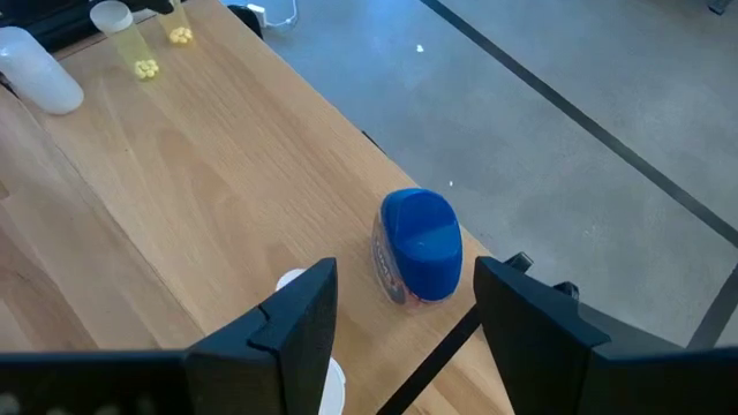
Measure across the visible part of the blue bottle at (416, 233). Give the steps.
Real size ≈ 6.4 cm
Edges: (415, 188), (419, 301)
Size in the image = √((419 − 415)² + (301 − 188)²) = 113 px
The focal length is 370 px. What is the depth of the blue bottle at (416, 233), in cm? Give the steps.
Depth = focal length × real size ÷ size in the image = 370 × 6.4 ÷ 113 = 21.0 cm
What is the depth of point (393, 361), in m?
0.259
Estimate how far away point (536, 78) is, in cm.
180.3
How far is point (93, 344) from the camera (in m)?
0.376
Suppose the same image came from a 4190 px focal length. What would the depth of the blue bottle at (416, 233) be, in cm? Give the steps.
Depth = focal length × real size ÷ size in the image = 4190 × 6.4 ÷ 113 = 237.3 cm
